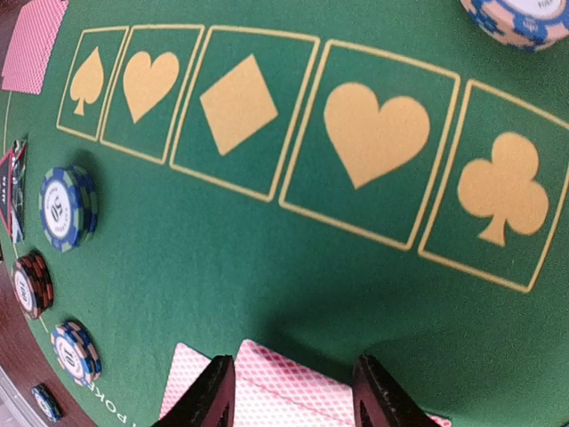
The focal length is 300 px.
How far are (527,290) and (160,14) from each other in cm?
17.2

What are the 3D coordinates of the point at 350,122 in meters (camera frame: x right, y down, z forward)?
(0.018, -0.026, 0.085)

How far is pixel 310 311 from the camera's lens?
9.5 cm

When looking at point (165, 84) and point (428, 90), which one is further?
point (165, 84)

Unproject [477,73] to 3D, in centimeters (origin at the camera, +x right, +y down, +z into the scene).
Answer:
(5.7, -4.1, 7.2)

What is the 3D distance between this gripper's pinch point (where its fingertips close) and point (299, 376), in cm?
0.9

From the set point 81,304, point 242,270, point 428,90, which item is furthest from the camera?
point 81,304

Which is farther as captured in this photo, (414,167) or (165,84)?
(165,84)

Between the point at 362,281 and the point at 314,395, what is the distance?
4.9 centimetres

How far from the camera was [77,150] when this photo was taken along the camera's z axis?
122 mm

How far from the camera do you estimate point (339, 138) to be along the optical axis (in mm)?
87

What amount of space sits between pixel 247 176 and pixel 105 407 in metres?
0.184

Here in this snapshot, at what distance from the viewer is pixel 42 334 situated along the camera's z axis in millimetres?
160

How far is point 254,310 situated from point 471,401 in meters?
0.088

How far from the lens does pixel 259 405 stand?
104 mm

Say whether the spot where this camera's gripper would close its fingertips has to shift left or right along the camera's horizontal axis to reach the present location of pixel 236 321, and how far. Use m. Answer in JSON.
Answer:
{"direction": "left", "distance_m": 0.021}

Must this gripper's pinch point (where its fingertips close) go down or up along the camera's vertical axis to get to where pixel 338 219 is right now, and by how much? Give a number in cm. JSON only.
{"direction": "up", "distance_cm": 5.2}

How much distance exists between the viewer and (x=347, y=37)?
0.269 ft

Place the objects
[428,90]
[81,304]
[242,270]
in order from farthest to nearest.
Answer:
[81,304] > [242,270] > [428,90]

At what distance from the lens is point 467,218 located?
7.8cm

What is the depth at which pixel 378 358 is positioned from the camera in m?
0.090

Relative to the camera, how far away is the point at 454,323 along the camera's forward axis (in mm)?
81

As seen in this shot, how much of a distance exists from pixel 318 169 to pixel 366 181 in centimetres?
1.5

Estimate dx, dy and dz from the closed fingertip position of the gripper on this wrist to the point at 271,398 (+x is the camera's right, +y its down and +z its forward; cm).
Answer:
(-0.8, 1.8, 1.0)

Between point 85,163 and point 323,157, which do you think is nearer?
point 323,157

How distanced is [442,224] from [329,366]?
0.061 m

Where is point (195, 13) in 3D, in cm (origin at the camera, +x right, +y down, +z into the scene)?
(-3.6, -7.7, 9.6)
